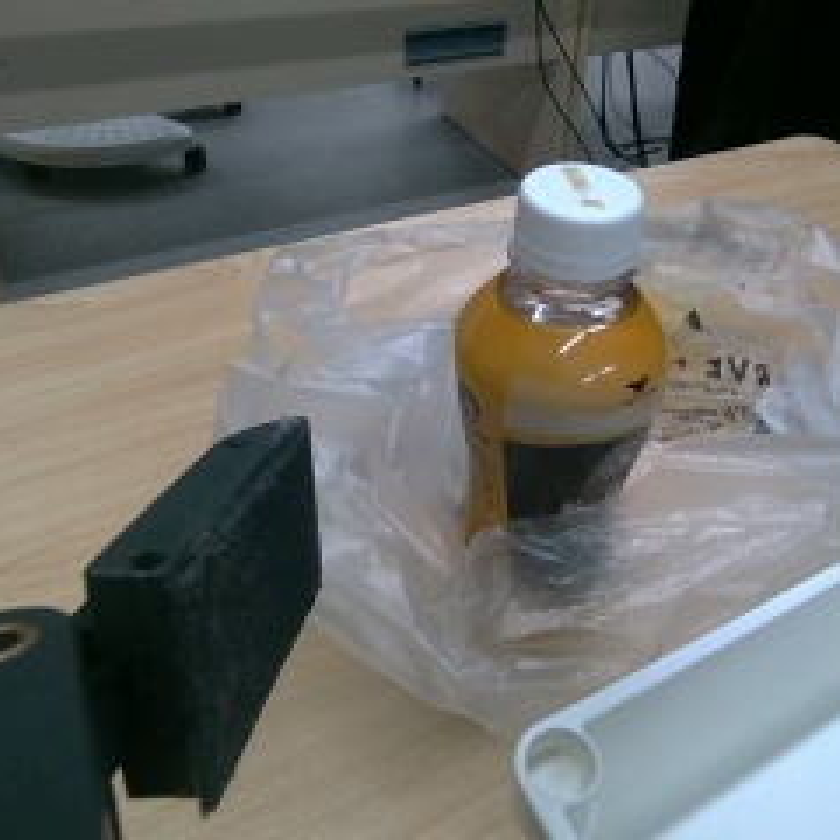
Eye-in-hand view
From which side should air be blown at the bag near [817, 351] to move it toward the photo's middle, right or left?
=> right
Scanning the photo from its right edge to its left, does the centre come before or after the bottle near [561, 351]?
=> after
